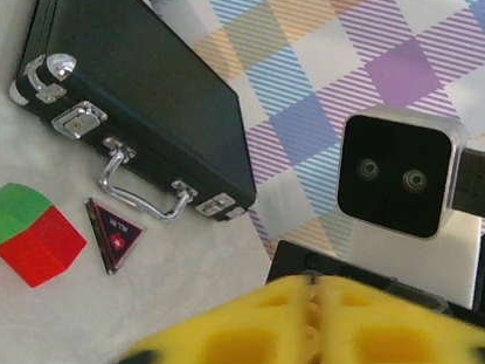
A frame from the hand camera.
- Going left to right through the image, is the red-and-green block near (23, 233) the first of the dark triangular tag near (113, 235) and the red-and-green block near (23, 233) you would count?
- yes
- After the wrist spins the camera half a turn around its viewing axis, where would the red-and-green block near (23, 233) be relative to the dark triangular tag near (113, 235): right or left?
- right
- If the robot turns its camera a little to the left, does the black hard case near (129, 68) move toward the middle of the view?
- yes
